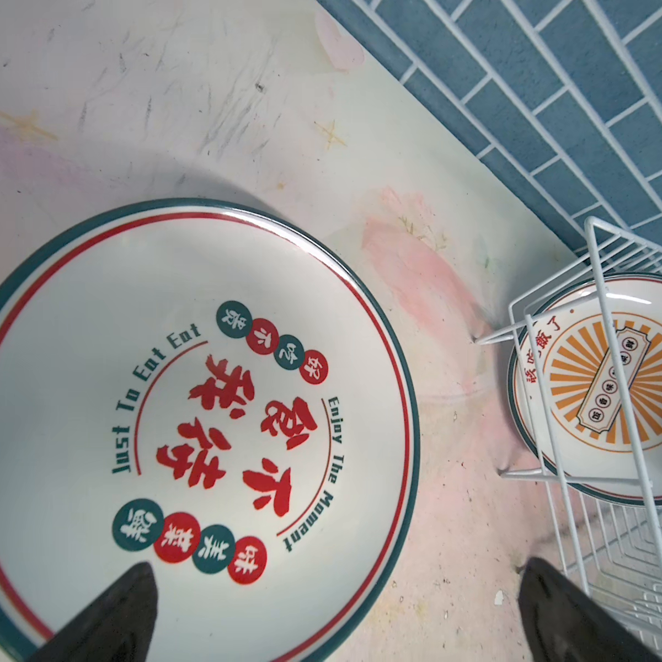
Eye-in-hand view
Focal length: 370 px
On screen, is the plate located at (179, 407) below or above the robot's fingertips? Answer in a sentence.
In the frame, the plate located at (179, 407) is above the robot's fingertips.
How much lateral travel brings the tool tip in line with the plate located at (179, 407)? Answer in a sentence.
The sideways correction needed to align the end effector with the plate located at (179, 407) is 6.9 cm left.
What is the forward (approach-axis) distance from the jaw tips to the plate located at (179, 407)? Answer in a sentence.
Depth-wise, along the approach, the plate located at (179, 407) lies in front of the fingers by 8.1 cm.
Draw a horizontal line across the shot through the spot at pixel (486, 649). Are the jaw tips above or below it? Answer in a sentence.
The jaw tips appear above the spot at pixel (486, 649) in the shot.
